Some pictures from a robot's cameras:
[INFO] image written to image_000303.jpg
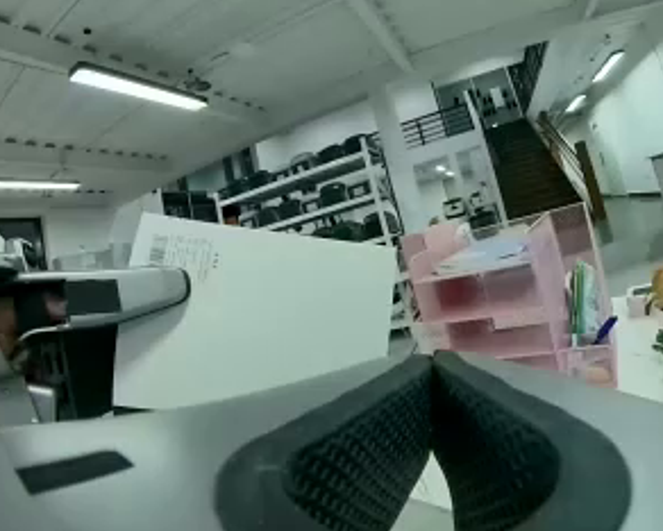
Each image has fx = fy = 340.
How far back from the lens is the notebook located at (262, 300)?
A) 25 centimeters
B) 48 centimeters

A

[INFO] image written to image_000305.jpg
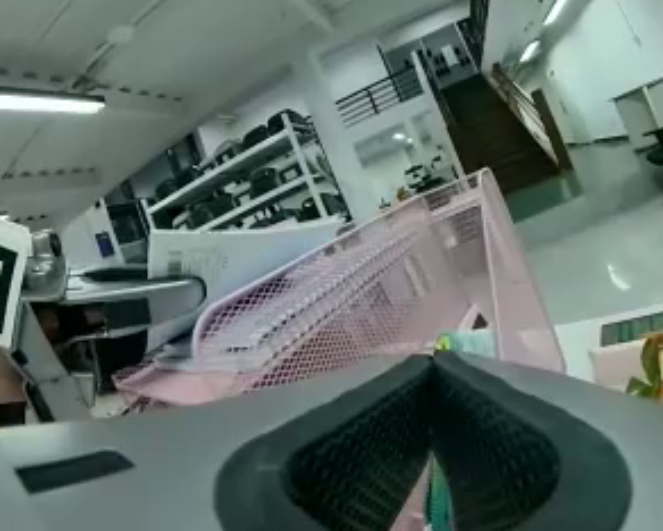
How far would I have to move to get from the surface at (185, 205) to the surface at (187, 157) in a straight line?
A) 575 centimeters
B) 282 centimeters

B

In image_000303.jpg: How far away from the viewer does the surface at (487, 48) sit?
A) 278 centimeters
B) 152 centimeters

A

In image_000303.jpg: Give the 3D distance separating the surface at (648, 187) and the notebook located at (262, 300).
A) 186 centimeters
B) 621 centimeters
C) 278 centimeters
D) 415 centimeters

B

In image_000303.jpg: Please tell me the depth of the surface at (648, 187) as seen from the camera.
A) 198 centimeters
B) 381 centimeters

B

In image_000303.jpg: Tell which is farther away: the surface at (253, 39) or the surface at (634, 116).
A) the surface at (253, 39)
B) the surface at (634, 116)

B

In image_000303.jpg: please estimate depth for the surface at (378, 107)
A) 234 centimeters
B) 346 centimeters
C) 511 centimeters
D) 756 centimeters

B

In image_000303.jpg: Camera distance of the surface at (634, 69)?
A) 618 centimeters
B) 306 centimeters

B

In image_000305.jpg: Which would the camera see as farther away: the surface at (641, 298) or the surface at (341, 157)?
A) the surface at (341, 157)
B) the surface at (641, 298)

A

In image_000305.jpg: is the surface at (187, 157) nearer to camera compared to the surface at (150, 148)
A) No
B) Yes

A

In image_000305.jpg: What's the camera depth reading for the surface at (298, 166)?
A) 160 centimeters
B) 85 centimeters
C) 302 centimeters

C

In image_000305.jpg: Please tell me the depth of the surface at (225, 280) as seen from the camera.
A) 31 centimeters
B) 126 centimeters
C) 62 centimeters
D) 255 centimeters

A

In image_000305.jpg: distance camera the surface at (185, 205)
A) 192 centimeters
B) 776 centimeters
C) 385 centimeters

C

